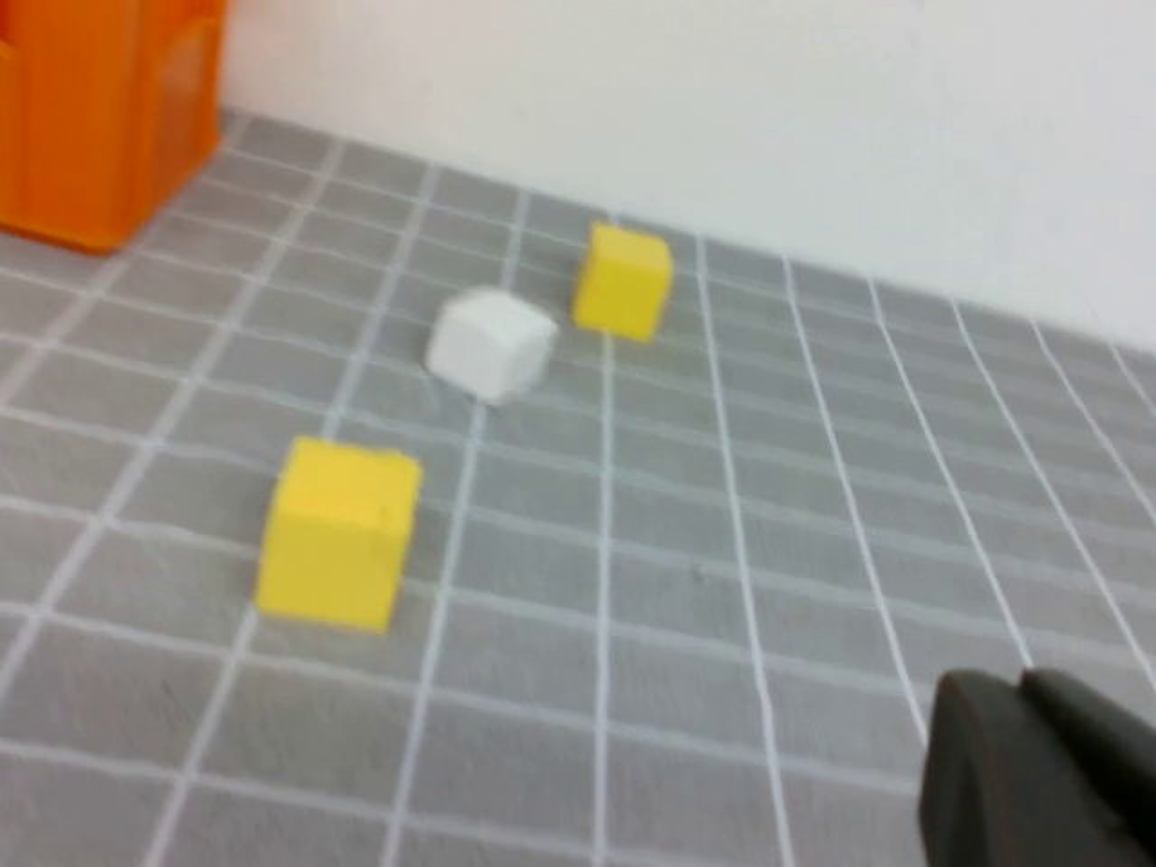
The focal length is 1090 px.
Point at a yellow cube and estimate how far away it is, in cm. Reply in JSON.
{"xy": [338, 528], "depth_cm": 28.0}
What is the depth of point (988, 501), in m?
0.452
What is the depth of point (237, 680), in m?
0.276
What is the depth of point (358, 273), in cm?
46.4
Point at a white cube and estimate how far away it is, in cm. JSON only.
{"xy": [492, 344], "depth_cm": 39.7}
